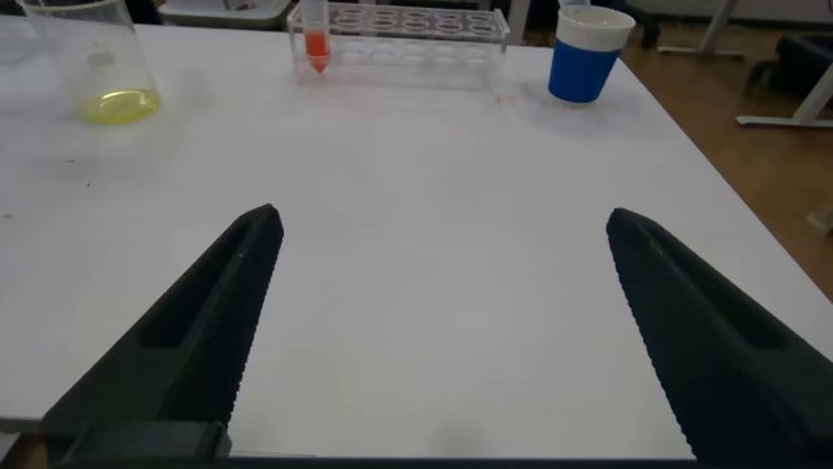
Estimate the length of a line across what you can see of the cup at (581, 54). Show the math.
Real span ≈ 6.4 cm
Edges: (553, 50), (615, 59)
Span in pixels = √((615 − 553)² + (59 − 50)²) = 63 px
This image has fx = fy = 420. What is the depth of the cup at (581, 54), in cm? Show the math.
Depth = focal length × real span / span in pixels = 420 × 6.4 / 63 = 42.7 cm
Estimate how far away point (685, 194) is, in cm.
37.8
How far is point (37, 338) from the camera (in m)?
0.246
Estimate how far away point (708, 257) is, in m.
0.323
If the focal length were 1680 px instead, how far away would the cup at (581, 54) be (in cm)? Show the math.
Depth = focal length × real span / span in pixels = 1680 × 6.4 / 63 = 170.7 cm
